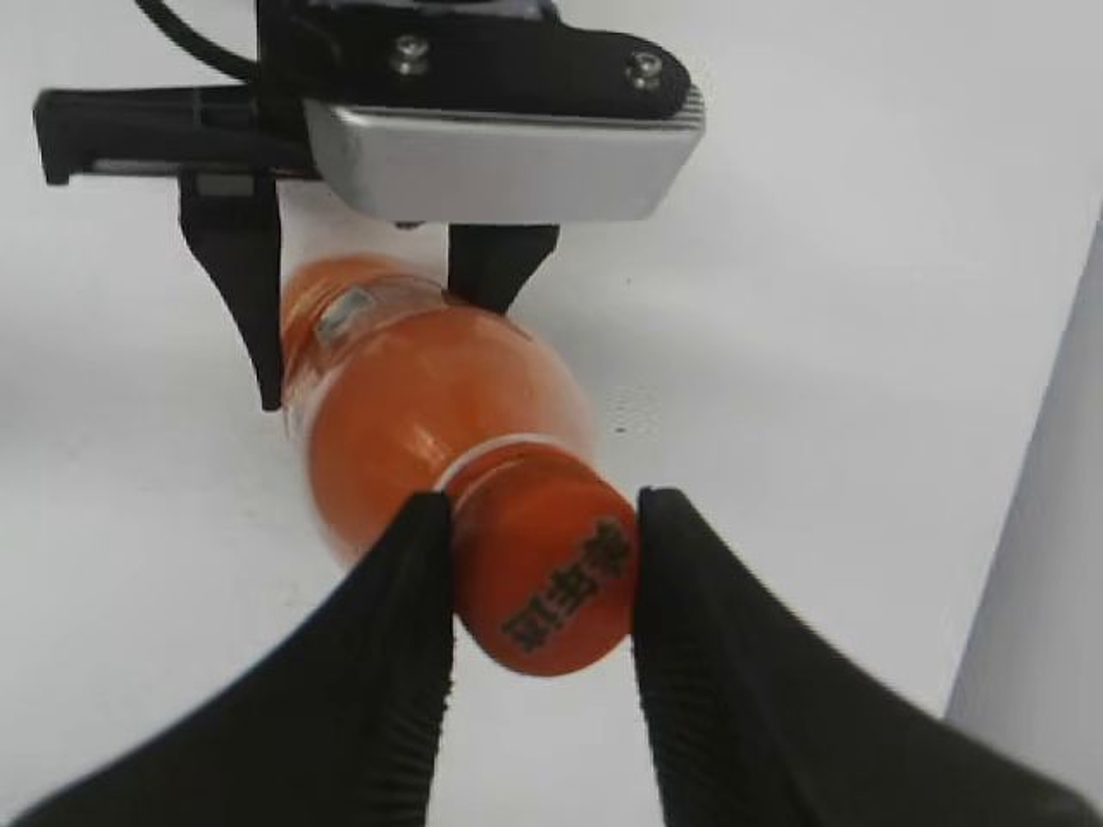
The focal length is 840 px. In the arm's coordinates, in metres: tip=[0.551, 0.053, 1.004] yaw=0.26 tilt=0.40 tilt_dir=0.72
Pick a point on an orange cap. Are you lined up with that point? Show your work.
Orange cap: at (554, 578)
Spot straight below the gripper: (546, 558)
Error right in the picture: about -0.001 m
Error up in the picture: about 0.000 m
Picture right, in the arm's axes = (cos(yaw), sin(yaw)) = (cos(0.26), sin(0.26)) = (0.966, 0.257)
Picture up, in the arm's axes = (-sin(yaw), cos(yaw)) = (-0.257, 0.966)
Move = error right * picture right + error up * picture up = -0.001 * (0.966, 0.257) + 0.000 * (-0.257, 0.966) = (-0.001, 0.000) m
Target = tip + move = (0.551, 0.053) + (-0.001, 0.000) = (0.550, 0.053) m
Distance to move = sqrt((-0.001)^2 + 0.000^2) = 0.001 m
Lined up (within 0.02 m)? 0.001 < 0.02, so yes
